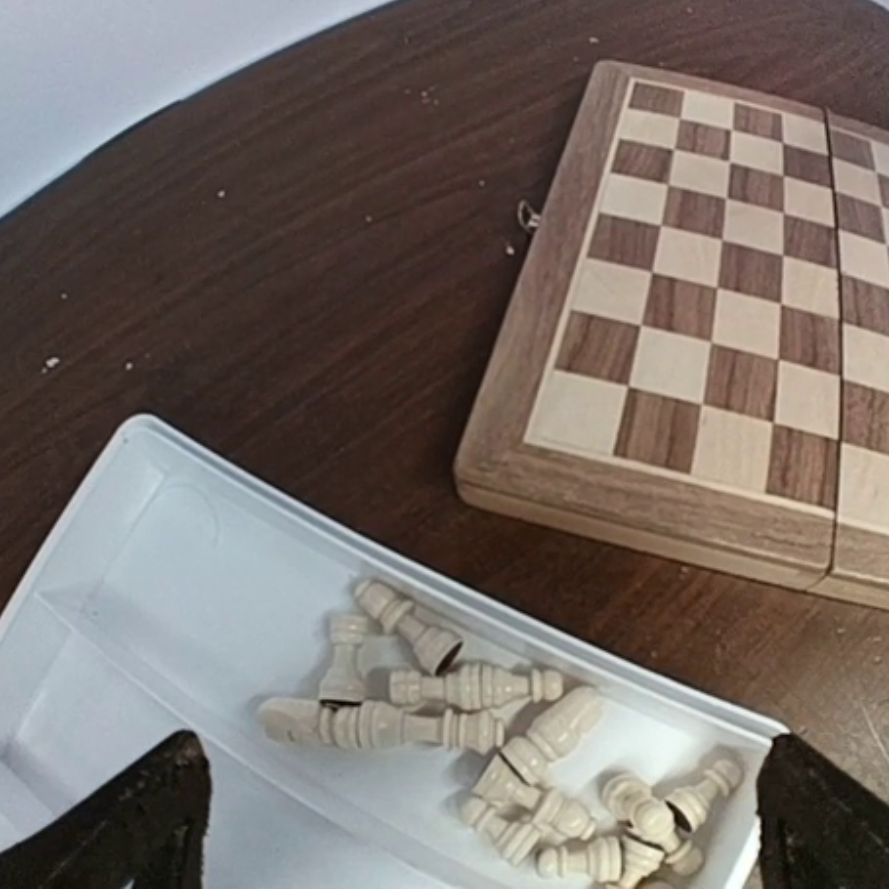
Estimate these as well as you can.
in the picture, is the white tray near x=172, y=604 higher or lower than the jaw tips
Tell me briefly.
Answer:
The white tray near x=172, y=604 is higher in the picture.
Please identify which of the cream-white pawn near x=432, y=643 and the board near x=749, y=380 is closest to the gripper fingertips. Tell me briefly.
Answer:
I'd say the cream-white pawn.
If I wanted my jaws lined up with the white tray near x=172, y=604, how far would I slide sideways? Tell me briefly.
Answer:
Something like 12.5 cm left.
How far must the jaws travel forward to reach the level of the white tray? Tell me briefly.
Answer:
12.7 cm from the fingertips.
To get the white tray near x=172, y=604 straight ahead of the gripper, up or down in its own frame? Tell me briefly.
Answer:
It's down in the gripper's frame.
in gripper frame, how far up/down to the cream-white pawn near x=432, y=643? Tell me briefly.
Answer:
Shift 6.5 cm down.
